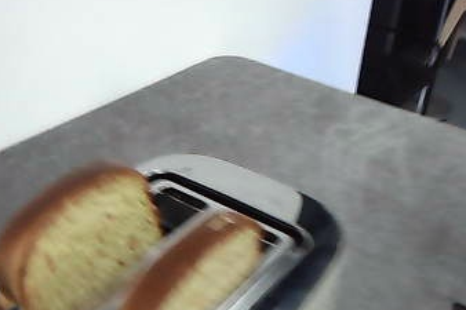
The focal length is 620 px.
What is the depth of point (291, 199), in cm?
40.9
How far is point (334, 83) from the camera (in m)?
1.637
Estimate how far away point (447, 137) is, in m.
0.887
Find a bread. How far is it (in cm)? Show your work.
Position in the image: (68, 248)
Opposite edges: (11, 299), (146, 183)
Span in the image = √((146 - 11)² + (299 - 183)²) = 178 px
Real span ≈ 10.0 cm
Depth = focal length × real span / span in the image = 620 × 10.0 / 178 = 34.8 cm
